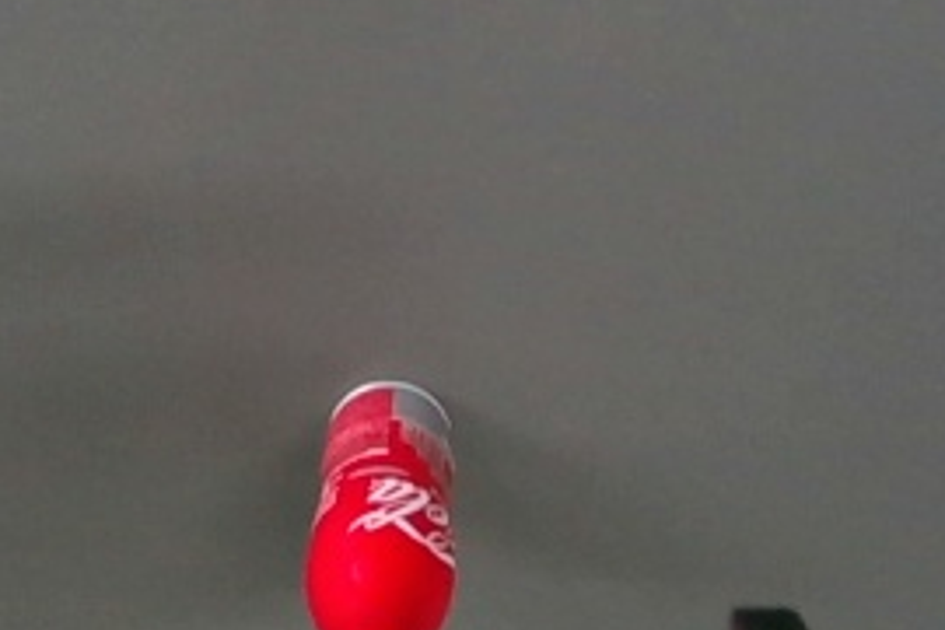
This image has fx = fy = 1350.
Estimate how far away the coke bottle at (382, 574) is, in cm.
45.9
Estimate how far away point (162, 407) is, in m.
0.569
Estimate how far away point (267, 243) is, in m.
0.549
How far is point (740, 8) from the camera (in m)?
0.524
